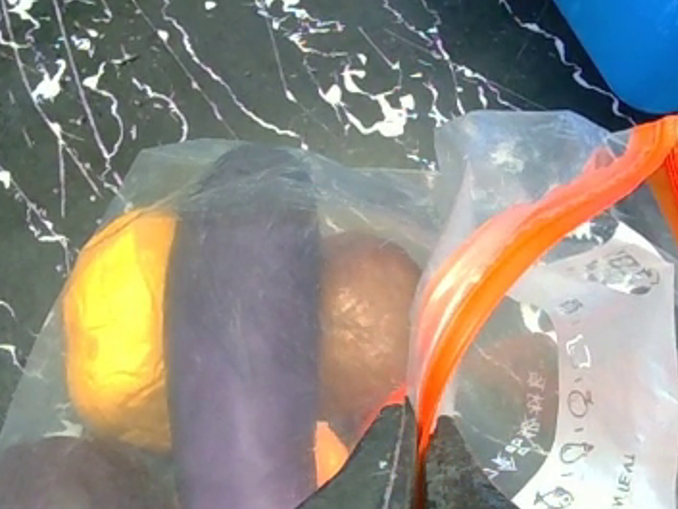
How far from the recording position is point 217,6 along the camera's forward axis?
15.94 inches

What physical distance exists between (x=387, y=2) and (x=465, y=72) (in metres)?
0.05

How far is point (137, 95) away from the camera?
385mm

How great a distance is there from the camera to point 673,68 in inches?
13.32

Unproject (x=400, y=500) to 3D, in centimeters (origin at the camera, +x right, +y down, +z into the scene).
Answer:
(0.8, 3.2, 10.6)

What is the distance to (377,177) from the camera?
37.2cm

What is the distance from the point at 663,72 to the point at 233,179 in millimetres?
187

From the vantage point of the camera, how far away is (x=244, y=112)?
0.38 m

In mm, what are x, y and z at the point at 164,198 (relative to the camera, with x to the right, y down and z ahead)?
(-72, -22, 361)

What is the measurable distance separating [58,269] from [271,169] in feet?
0.32

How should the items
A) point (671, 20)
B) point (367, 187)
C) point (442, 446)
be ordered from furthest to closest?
1. point (367, 187)
2. point (671, 20)
3. point (442, 446)

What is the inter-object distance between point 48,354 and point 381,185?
0.15m

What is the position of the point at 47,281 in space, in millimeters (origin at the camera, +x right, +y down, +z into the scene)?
(-117, 12, 350)

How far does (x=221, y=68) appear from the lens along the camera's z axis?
0.39 m

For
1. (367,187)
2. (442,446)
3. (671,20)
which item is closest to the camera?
(442,446)

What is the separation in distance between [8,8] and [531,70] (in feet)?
0.79

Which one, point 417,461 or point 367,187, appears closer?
point 417,461

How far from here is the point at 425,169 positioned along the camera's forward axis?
0.37 metres

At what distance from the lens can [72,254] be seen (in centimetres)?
35.5

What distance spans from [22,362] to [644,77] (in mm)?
282

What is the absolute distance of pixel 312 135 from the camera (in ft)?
1.25
